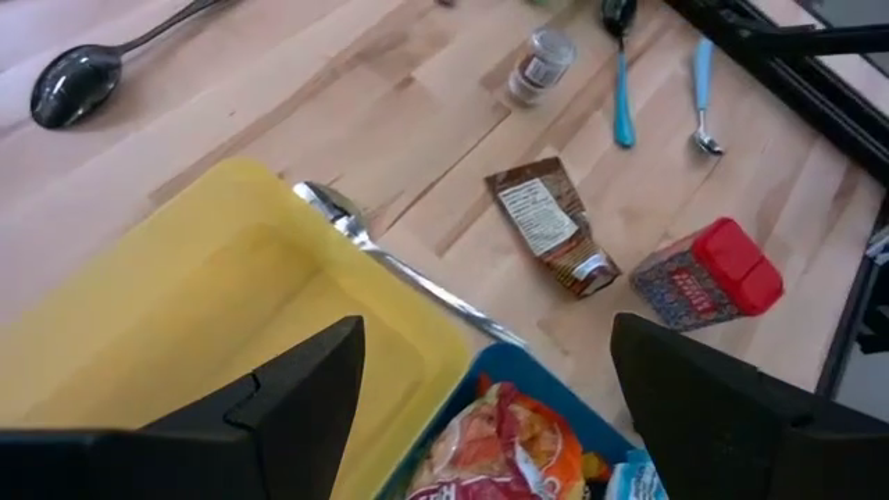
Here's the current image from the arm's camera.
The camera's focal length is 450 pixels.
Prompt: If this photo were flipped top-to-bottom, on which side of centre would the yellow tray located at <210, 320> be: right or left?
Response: left

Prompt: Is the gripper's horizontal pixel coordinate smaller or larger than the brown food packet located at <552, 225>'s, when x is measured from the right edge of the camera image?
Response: larger

